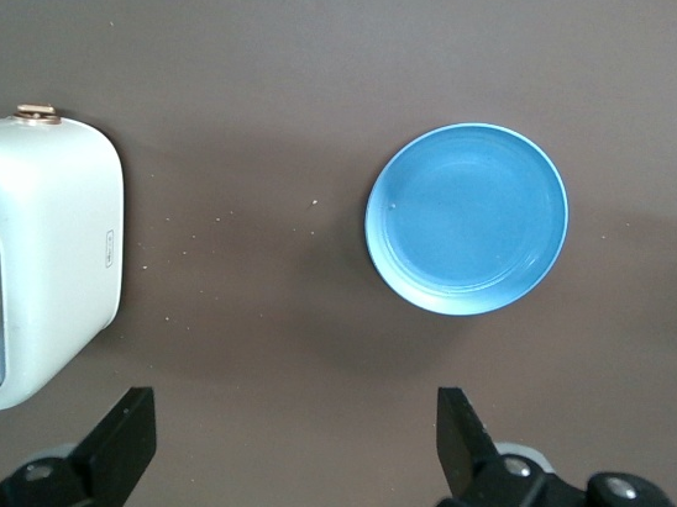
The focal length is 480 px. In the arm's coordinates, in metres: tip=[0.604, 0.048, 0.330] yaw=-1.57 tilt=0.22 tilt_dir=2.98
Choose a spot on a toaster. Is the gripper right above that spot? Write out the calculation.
Toaster: pixel (25, 185)
Spot straight below the gripper: (329, 177)
Offset right in the picture ≈ -0.212 m
Offset up in the picture ≈ 0.031 m
Picture right, in the arm's axes = (cos(yaw), sin(yaw)) = (cos(-1.57), sin(-1.57)) = (0.001, -1.000)
Picture up, in the arm's axes = (-sin(yaw), cos(yaw)) = (1.000, 0.001)
Move = offset right * picture right + offset up * picture up = -0.212 * (0.001, -1.000) + 0.031 * (1.000, 0.001) = (0.031, 0.212) m
New position = tip + move = (0.604, 0.048) + (0.031, 0.212) = (0.635, 0.260) m
Length of the move = sqrt(0.031^2 + 0.212^2) = 0.214 m
Lined up (within 0.02 m)? 0.214 >= 0.02, so no
